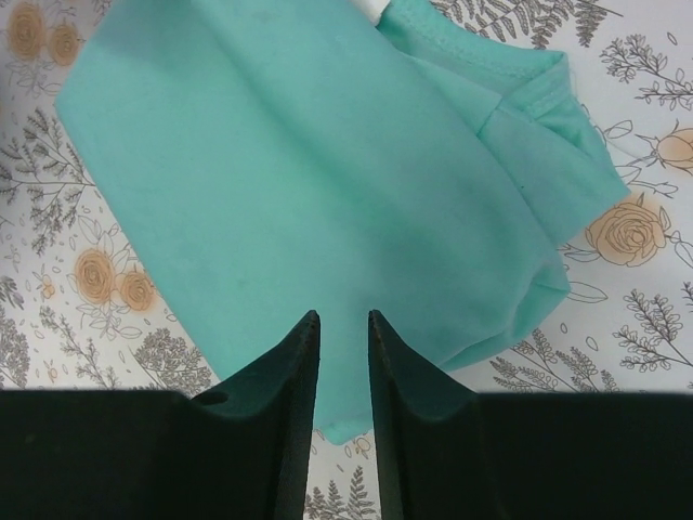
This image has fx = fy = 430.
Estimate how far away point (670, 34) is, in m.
0.17
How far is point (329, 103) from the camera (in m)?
0.17
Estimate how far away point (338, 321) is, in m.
0.20
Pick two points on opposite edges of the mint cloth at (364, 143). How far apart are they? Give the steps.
True size ≈ 22.7 cm
Endpoints: (148, 270), (523, 51)
Apparent size = √((523 − 148)² + (270 − 51)²) = 434 px
